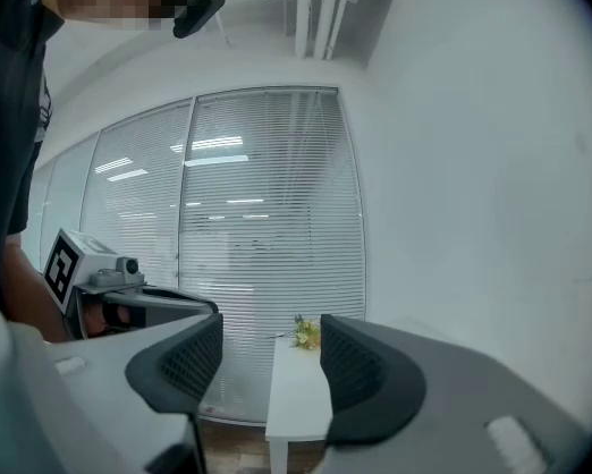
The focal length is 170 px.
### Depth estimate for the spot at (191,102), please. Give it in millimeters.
964

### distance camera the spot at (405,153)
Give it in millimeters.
1021

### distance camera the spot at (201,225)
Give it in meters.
0.937

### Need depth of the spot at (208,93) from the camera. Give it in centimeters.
97.6

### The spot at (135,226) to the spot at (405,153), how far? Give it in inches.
75.3

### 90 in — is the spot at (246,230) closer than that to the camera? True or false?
True

